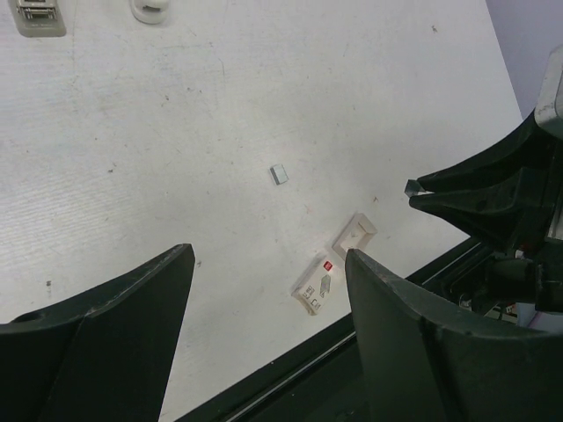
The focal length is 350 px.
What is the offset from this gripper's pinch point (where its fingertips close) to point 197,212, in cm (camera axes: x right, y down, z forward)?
(-7.0, -2.0, 16.6)

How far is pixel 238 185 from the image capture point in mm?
339

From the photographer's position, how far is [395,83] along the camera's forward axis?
469 mm

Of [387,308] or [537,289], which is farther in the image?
[537,289]

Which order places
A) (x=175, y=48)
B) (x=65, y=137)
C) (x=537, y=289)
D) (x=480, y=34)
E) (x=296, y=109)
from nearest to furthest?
1. (x=65, y=137)
2. (x=175, y=48)
3. (x=296, y=109)
4. (x=537, y=289)
5. (x=480, y=34)

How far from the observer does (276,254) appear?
0.350 metres

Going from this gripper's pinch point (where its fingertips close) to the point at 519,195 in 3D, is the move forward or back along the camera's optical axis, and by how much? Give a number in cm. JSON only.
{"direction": "forward", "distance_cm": 3.1}

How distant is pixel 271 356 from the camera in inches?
13.11

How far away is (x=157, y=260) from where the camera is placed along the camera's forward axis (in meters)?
0.122

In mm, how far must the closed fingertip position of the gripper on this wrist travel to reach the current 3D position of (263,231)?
197

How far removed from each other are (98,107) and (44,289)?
0.493ft

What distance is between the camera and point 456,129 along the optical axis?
52.5cm

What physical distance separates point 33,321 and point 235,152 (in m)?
0.285

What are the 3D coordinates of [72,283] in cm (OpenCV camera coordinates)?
(-15.8, 5.2, 26.2)

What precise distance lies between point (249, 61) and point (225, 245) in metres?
0.195

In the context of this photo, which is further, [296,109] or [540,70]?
[540,70]

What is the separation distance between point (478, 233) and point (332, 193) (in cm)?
16.5

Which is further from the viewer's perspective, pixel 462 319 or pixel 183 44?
pixel 183 44

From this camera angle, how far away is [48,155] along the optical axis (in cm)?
26.5

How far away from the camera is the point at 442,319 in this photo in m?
0.073

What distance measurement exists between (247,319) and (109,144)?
197 mm

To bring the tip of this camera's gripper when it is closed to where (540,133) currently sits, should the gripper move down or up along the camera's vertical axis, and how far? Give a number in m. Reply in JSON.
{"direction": "up", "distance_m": 0.061}

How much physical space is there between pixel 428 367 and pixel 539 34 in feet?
2.541

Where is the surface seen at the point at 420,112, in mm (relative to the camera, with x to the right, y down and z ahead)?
(199, -145, 488)

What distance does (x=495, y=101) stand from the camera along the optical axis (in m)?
0.592

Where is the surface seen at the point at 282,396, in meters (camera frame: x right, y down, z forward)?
(0.003, 0.177, 0.336)

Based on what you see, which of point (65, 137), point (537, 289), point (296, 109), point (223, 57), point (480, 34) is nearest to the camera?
point (65, 137)
